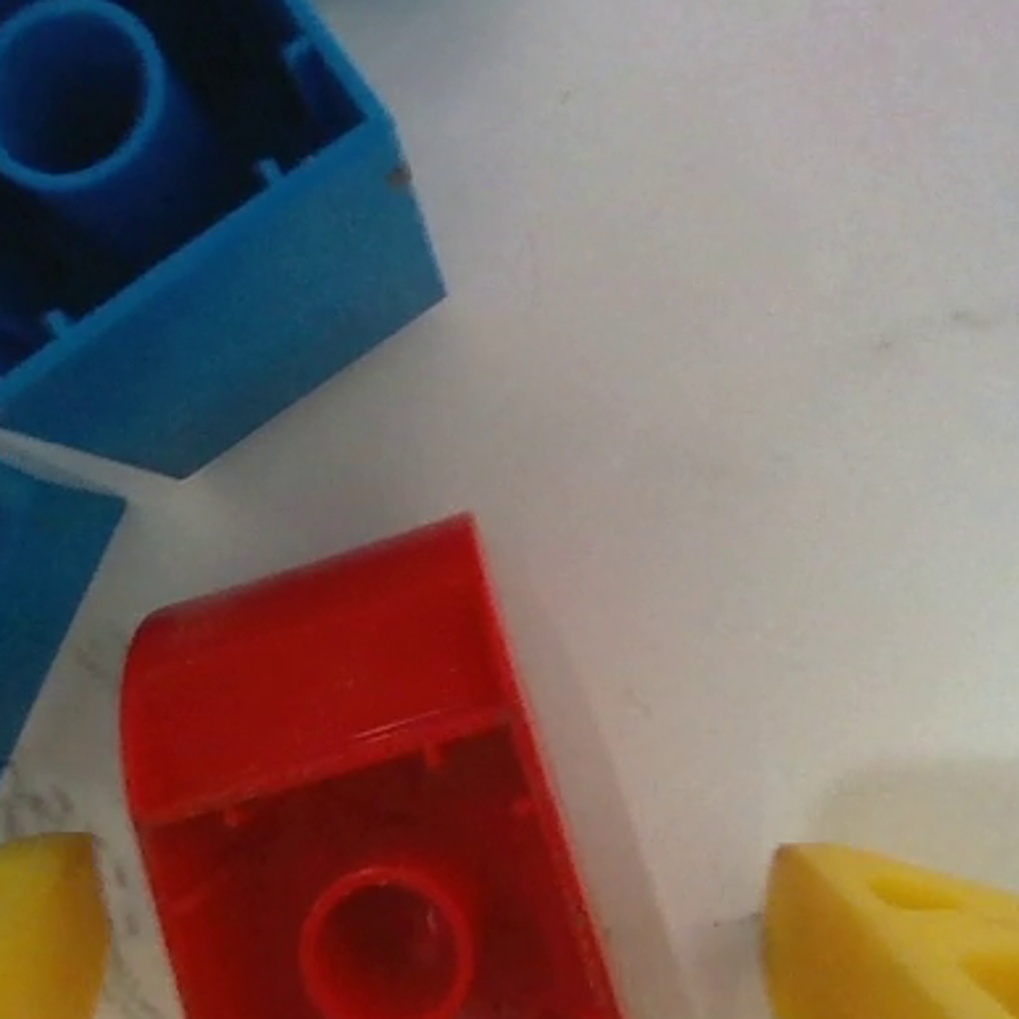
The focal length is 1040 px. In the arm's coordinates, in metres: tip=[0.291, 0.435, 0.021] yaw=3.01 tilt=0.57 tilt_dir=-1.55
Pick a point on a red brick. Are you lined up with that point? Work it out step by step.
Red brick: pixel (351, 880)
Going straight down, the gripper lands at: (435, 893)
Offset right in the picture ≈ -0.005 m
Offset up in the picture ≈ 0.004 m
Picture right, in the arm's axes = (cos(yaw), sin(yaw)) = (cos(3.01), sin(3.01)) = (-0.991, 0.131)
Picture up, in the arm's axes = (-sin(yaw), cos(yaw)) = (-0.131, -0.991)
Move = offset right · picture right + offset up · picture up = -0.005 · (-0.991, 0.131) + 0.004 · (-0.131, -0.991) = (0.004, -0.005) m
Target = tip + move = (0.291, 0.435) + (0.004, -0.005) = (0.295, 0.430) m
Length of the move = √(0.004² + (-0.005)²) = 0.006 m
Lined up (within 0.02 m)? 0.006 < 0.02, so yes
